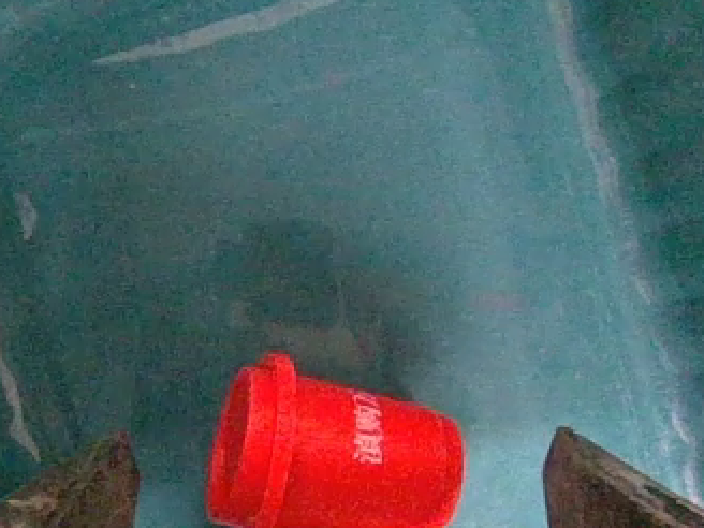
The 3D distance between the spot at pixel (567,396) and the spot at pixel (228,86) comes to 9.6cm.
From where the picture was taken, the spot at pixel (9,26) is about 16.8cm away.
The distance separating the spot at pixel (644,415) and the spot at pixel (159,63) is roughly 12.6cm.
From the viewpoint of this photo, the spot at pixel (232,99) is 17.5cm away.
The z-distance from the camera to the spot at pixel (159,63) is 17.3cm.
